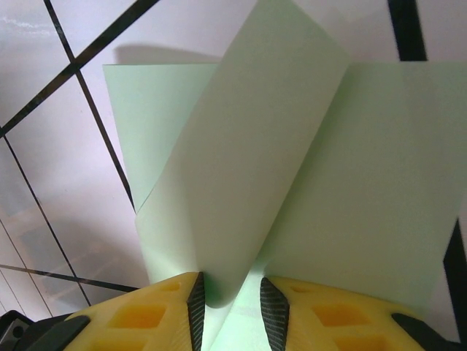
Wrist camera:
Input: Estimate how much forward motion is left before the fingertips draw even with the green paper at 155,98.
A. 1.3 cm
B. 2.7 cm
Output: A. 1.3 cm
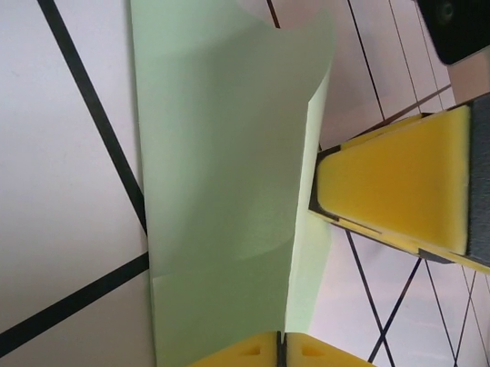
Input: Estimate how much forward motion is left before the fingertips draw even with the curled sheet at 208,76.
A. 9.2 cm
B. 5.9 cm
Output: B. 5.9 cm
